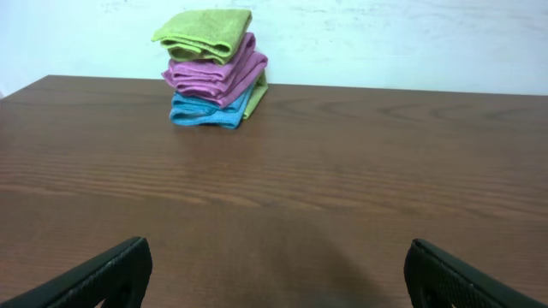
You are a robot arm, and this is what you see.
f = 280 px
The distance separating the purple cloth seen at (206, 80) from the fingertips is 36.2 centimeters.
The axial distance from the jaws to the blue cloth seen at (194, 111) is 35.5 centimeters.
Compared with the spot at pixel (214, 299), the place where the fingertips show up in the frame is higher.
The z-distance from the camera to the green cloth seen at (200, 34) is 39.0 centimeters.
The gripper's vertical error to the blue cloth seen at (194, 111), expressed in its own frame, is 6.1 centimeters down.
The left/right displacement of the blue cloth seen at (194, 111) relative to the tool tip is 12.9 centimeters to the left.
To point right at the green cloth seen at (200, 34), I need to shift 10.6 centimeters to the left and 5.2 centimeters up.
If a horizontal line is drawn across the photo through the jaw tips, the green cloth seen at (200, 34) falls above it.
